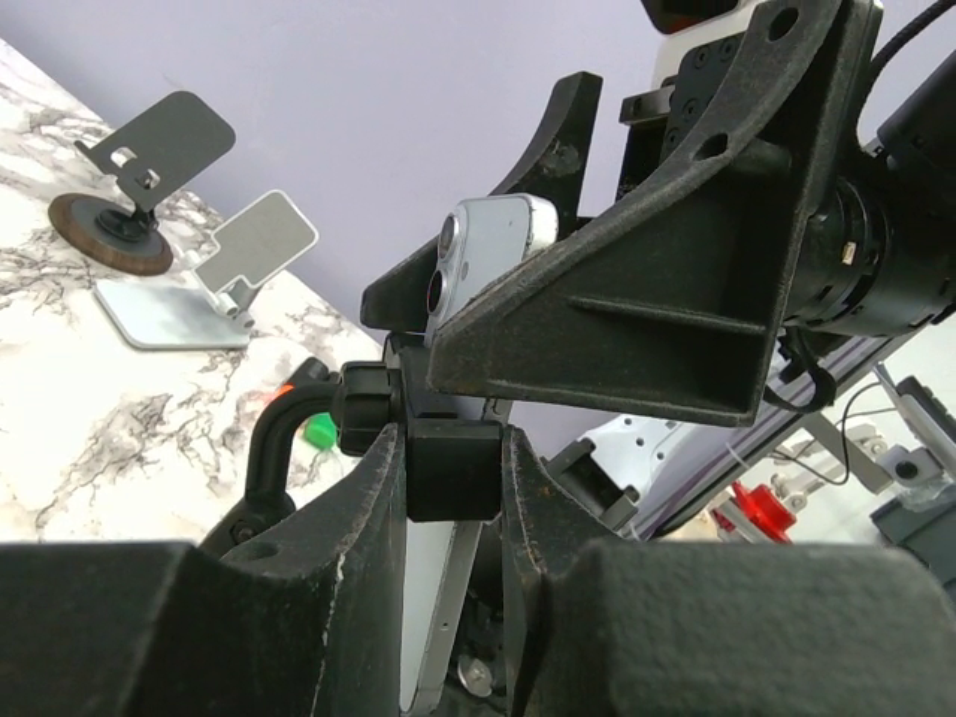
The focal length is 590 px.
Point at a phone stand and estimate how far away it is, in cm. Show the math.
Pixel: (177, 138)
Opposite edges: (93, 259), (181, 91)
Apparent size = sqrt((181 - 93)^2 + (259 - 91)^2) = 190 px
True size ≈ 15.2 cm
Distance from the camera = focal length * true size / apparent size = 590 * 15.2 / 190 = 47.2 cm
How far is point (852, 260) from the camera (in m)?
0.188
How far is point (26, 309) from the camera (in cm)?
37.0
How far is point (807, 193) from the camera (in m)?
0.130
